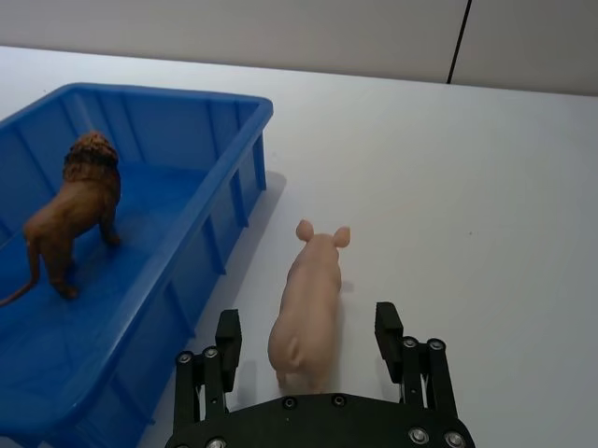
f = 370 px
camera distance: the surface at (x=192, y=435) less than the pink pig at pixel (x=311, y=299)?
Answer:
yes
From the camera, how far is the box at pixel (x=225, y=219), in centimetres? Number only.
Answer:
23.8
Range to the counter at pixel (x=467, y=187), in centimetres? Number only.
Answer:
31.6
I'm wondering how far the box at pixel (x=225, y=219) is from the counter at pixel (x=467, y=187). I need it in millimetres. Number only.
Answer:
210
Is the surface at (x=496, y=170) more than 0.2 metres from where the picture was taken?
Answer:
yes
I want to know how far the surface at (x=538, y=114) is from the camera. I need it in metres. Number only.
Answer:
0.406
